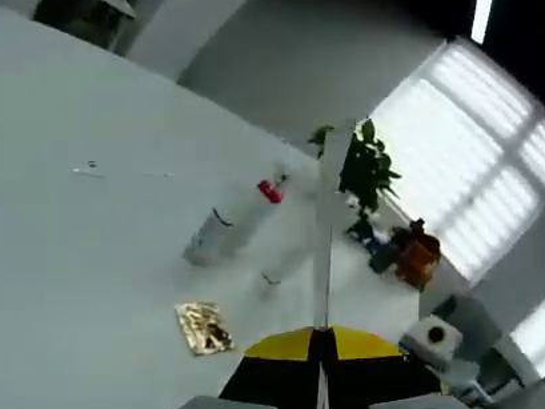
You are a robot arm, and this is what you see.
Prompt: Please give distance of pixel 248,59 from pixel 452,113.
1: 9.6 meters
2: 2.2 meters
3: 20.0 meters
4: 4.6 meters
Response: 2

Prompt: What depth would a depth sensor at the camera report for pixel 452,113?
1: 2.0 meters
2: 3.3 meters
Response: 1

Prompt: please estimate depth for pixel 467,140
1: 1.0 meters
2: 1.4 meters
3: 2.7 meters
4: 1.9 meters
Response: 4

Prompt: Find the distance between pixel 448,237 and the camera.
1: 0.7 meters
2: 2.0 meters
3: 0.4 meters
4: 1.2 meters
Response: 2

